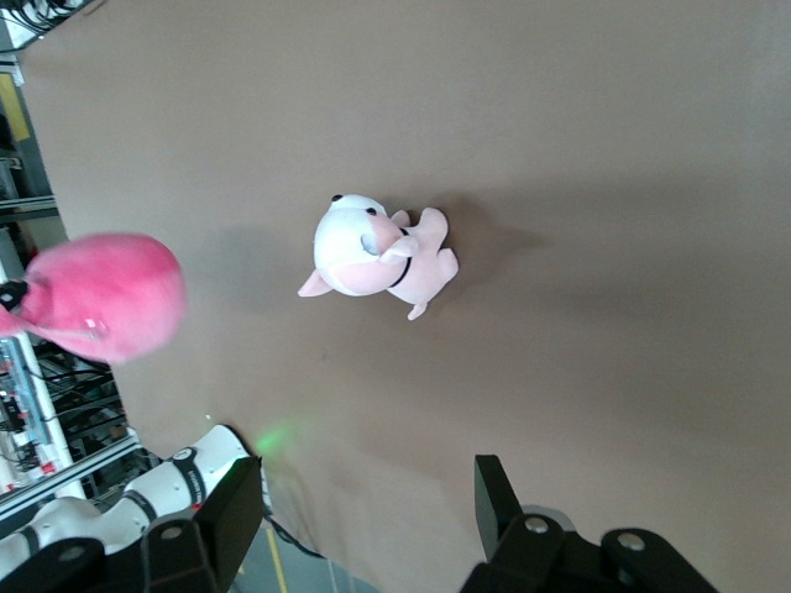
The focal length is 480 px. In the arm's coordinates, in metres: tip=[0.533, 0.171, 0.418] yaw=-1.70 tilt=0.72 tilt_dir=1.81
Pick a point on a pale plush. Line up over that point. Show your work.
Pale plush: at (371, 252)
Spot straight below the gripper: (650, 239)
Offset right in the image ~ -0.232 m
Offset up in the image ~ -0.016 m
Image right, in the arm's axes = (cos(yaw), sin(yaw)) = (cos(-1.70), sin(-1.70)) = (-0.129, -0.992)
Image up, in the arm's axes = (-sin(yaw), cos(yaw)) = (0.992, -0.129)
Move = offset right * image right + offset up * image up = -0.232 * (-0.129, -0.992) + (-0.016) * (0.992, -0.129) = (0.014, 0.232) m
Goal = tip + move = (0.533, 0.171) + (0.014, 0.232) = (0.547, 0.403) m
Distance to move = sqrt(0.014**2 + 0.232**2) = 0.232 m
Lined up before moving (within 0.02 m)? 0.232 >= 0.02, so no
